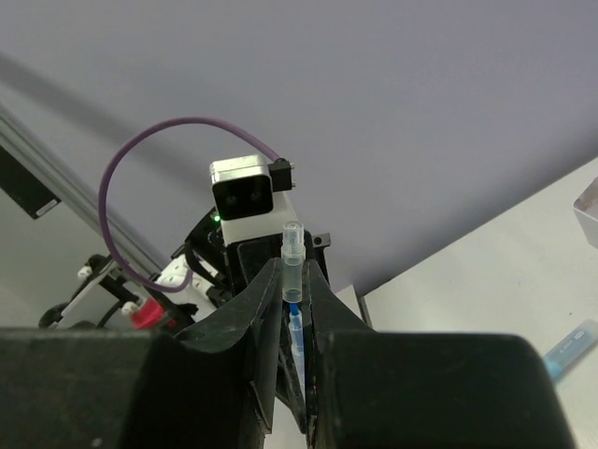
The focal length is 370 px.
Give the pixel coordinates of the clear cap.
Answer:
[291, 251]

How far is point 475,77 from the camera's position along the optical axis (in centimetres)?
64.2

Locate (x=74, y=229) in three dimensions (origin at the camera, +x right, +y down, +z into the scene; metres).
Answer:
(-1.046, 0.035, 1.632)

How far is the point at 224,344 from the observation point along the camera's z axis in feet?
0.216

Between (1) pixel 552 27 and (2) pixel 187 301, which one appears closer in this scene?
(2) pixel 187 301

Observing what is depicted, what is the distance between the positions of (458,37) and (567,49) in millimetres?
199

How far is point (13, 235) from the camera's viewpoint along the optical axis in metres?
1.645

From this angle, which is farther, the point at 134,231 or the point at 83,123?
the point at 134,231

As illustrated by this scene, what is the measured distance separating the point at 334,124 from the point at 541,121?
1.277ft

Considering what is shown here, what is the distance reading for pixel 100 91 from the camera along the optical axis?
2.037 feet

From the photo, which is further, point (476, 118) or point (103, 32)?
point (476, 118)

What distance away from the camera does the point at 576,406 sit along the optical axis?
1.285ft

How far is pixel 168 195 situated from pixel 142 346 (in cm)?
72.2

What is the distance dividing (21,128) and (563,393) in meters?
0.904

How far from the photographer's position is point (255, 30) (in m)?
0.593

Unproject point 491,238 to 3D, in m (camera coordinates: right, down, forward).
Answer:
(0.337, 0.031, 0.668)

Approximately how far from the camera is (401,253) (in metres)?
0.780

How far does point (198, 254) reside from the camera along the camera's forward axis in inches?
13.39
